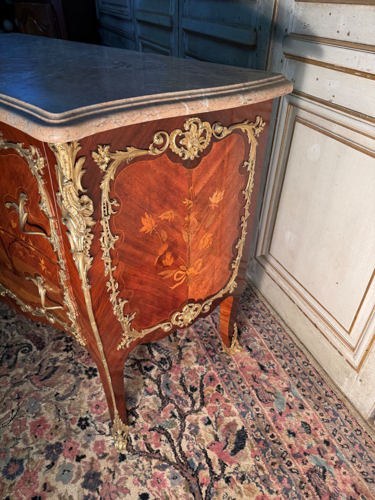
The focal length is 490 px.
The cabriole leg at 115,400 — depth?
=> It's 144 cm away.
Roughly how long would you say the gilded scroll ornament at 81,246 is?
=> close to 67 cm
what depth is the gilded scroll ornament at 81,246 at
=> 111 cm, roughly.
